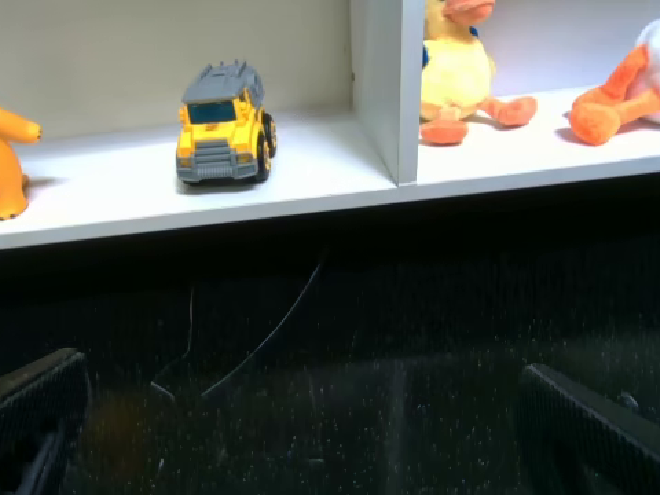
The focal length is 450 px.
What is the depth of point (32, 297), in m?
0.401
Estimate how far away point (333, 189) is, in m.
0.303
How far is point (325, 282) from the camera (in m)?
0.370
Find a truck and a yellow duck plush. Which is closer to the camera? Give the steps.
Truck: at (227, 145), depth ≈ 30.1 cm
Yellow duck plush: at (459, 69), depth ≈ 33.1 cm
Depths: 30.1 < 33.1
Closer: truck
